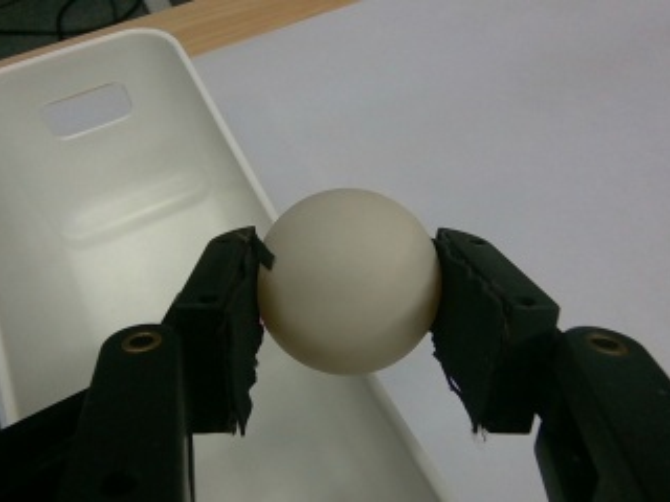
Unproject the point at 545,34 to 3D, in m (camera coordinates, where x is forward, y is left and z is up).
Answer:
(0.356, -0.159, 0.165)

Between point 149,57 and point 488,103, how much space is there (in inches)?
8.73

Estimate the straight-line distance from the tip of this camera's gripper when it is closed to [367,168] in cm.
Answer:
18.2

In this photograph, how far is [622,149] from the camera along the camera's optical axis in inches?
11.92

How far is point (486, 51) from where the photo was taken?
1.128ft

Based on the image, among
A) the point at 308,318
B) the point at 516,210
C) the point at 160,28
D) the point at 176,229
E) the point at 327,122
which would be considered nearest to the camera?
the point at 308,318

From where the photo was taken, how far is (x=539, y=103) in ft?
1.05

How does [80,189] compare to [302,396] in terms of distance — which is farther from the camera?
[80,189]

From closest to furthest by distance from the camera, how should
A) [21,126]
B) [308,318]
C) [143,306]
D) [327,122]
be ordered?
[308,318] → [21,126] → [143,306] → [327,122]

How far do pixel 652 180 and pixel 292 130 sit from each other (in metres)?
0.23

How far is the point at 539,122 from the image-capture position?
0.31 meters

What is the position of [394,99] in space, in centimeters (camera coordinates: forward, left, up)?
(31.5, -4.0, 10.4)

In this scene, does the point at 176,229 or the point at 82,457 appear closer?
the point at 82,457

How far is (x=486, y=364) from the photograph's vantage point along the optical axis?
0.255ft

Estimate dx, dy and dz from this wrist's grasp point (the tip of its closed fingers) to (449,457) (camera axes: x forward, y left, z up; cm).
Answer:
(9.3, -4.9, -8.5)

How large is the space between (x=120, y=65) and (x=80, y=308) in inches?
4.84

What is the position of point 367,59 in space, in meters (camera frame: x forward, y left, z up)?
(0.334, -0.023, 0.140)

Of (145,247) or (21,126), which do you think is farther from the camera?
(145,247)

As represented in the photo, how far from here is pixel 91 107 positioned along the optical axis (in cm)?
29.8

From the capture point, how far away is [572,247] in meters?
0.27

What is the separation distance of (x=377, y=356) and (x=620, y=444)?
0.04 meters

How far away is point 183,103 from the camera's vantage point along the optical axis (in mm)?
218

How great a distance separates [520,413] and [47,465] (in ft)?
0.24

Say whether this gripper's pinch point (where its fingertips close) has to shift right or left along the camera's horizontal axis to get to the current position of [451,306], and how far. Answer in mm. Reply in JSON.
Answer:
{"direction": "right", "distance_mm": 21}

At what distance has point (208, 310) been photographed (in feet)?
0.23

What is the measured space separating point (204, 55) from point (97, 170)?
140mm

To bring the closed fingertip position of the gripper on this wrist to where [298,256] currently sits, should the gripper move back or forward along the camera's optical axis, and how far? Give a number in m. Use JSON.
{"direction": "back", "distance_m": 0.023}
